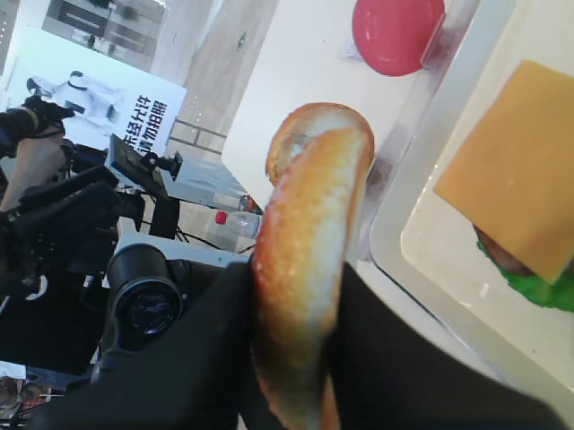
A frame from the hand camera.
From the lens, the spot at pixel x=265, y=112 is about 25.6 in away.
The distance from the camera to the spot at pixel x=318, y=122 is 13.8 in.
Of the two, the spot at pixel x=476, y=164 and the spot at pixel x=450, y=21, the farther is the spot at pixel x=450, y=21.
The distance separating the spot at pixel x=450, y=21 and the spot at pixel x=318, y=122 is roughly 5.2 in.
